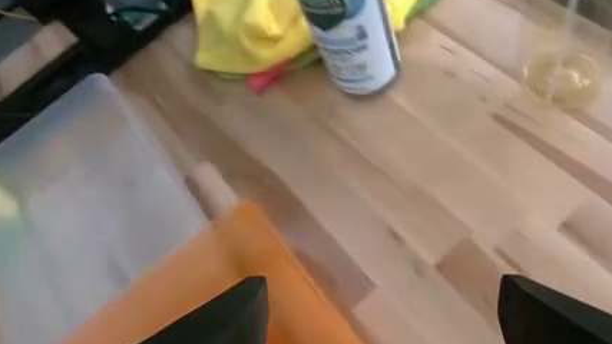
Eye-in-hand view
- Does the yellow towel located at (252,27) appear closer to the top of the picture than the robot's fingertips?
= Yes.
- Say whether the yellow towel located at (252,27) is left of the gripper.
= Yes.
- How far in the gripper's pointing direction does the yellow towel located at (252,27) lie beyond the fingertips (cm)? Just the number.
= 40.6
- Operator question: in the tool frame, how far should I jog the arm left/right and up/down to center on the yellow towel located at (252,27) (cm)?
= 10.4 left, then 7.1 up
